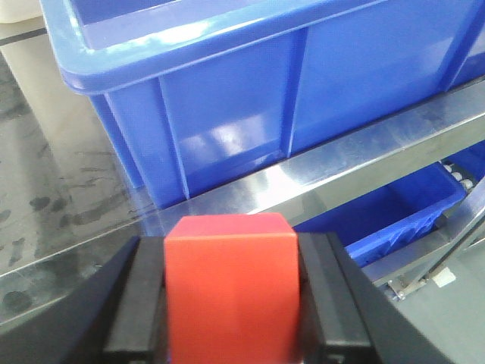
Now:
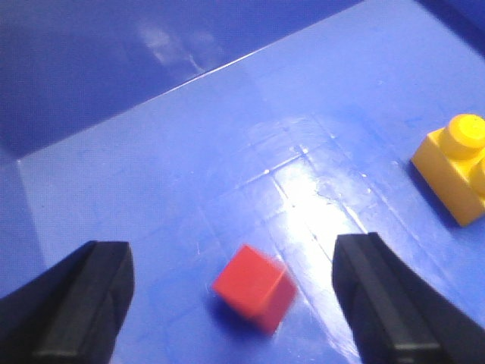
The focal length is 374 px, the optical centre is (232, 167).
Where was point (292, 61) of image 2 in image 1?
out of view
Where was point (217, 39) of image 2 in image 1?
out of view
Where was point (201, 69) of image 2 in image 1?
out of view
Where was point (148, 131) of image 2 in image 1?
[168, 15]
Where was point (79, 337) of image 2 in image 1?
on the gripper
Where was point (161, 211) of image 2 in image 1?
hidden
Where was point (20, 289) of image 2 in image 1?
on the gripper
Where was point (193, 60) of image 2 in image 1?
out of view
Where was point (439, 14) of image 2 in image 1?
out of view
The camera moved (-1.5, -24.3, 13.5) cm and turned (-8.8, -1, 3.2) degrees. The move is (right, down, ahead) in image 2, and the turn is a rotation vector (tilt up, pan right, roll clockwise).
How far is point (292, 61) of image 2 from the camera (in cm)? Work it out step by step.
Match in image 1: out of view, so can't triangulate
Depth by eye ≈ 35.9 cm
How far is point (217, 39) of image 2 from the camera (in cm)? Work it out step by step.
Match in image 1: out of view, so can't triangulate
Depth by eye ≈ 33.4 cm
